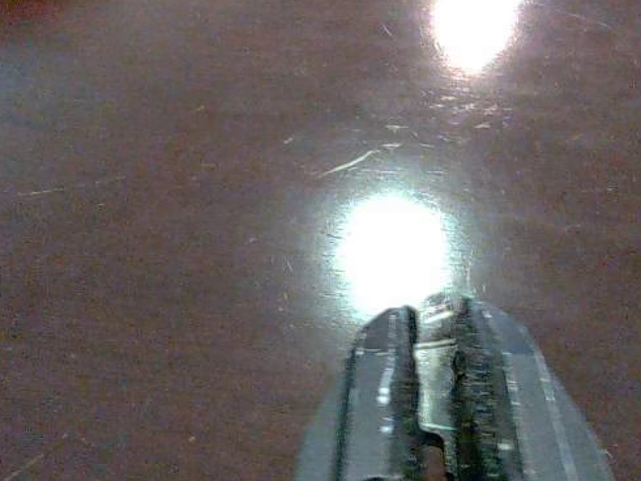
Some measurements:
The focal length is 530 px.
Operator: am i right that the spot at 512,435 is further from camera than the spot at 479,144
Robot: no
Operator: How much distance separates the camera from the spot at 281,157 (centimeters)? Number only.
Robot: 14.8
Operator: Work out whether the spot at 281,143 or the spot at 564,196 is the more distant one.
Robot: spot at 281,143
